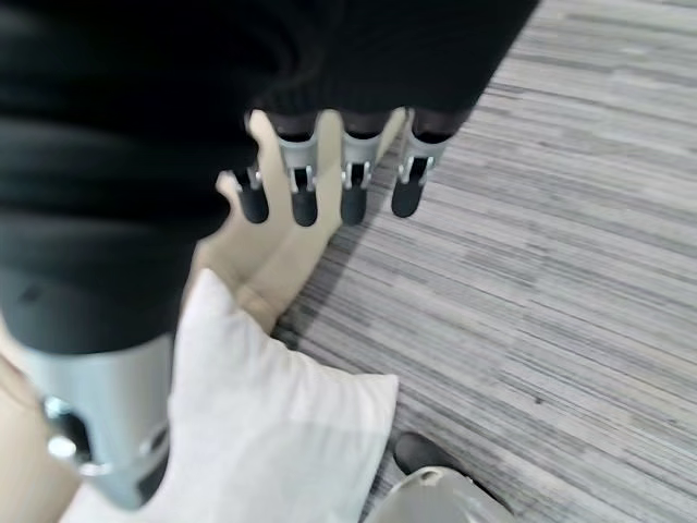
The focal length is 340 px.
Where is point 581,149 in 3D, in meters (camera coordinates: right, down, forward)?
(0.543, -0.280, 0.752)

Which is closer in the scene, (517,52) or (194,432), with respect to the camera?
(194,432)

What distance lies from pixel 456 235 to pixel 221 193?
0.735 meters

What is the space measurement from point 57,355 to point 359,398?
0.515m

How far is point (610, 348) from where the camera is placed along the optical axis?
0.582 meters

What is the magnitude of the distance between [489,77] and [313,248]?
58.3 cm

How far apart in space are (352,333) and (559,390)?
365mm

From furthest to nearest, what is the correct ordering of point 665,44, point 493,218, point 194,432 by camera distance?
1. point 665,44
2. point 493,218
3. point 194,432

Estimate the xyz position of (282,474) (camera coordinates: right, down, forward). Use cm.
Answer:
(-5.6, 22.2, 39.1)

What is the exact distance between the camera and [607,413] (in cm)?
54.6

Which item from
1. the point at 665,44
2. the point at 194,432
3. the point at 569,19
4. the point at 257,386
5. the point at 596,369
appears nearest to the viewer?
the point at 194,432

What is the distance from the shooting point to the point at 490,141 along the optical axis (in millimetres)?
815

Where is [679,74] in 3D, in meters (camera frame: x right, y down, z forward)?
(0.798, -0.468, 0.770)

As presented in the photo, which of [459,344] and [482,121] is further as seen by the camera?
[482,121]

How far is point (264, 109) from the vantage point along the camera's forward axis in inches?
3.38

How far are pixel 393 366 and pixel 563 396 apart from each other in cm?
27.8

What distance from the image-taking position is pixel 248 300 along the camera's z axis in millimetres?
543

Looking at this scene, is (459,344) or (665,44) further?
(665,44)

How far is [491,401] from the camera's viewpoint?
1.934 ft

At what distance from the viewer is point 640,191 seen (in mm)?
684

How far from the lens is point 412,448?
1.851 ft

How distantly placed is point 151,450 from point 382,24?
0.088 m

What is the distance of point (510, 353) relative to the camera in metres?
0.614
